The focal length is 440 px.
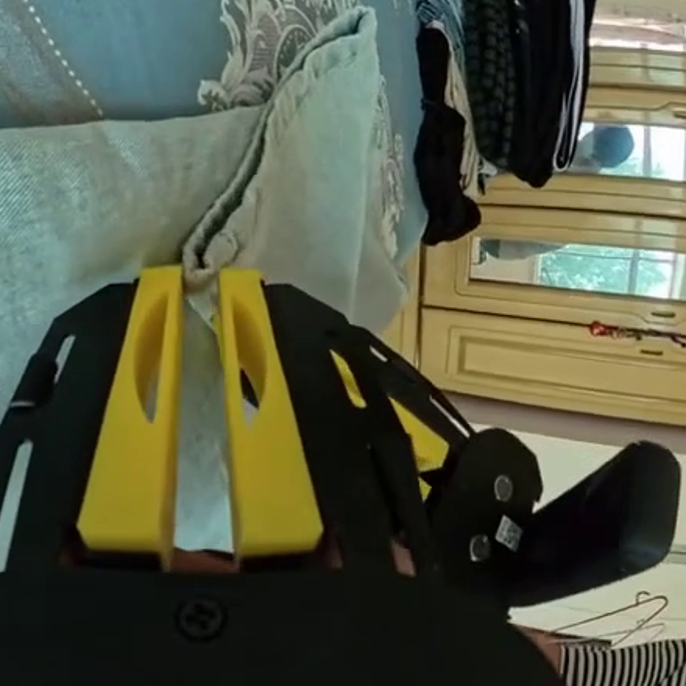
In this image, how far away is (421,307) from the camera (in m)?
1.696

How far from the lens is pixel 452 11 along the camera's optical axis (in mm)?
669

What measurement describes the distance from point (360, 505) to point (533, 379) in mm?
1759

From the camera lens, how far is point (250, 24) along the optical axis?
8.82 inches

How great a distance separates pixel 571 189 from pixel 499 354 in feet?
2.114

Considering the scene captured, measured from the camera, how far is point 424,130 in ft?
2.218

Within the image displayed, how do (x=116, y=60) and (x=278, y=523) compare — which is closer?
(x=278, y=523)

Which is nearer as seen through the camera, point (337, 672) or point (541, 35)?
point (337, 672)

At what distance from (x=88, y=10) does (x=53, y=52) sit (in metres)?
0.028

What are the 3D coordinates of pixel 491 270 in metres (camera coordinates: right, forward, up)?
(0.555, 1.596, 0.248)

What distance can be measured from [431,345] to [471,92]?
1146mm

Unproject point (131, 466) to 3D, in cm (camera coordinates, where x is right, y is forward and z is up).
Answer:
(-3.4, 6.7, -2.2)

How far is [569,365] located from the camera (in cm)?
157.5

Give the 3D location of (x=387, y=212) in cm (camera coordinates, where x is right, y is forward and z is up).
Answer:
(5.8, 51.9, 15.3)

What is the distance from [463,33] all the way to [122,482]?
874mm

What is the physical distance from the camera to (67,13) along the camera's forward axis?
0.368 ft

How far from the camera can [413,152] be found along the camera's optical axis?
64.9 centimetres

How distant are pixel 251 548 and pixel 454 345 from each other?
5.618 ft

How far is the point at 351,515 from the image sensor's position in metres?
0.072

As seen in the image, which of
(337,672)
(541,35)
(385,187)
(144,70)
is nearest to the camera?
(337,672)

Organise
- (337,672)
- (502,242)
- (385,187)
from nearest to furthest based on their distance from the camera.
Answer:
(337,672) → (385,187) → (502,242)

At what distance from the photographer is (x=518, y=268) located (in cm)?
155.9

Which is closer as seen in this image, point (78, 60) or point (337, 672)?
point (337, 672)
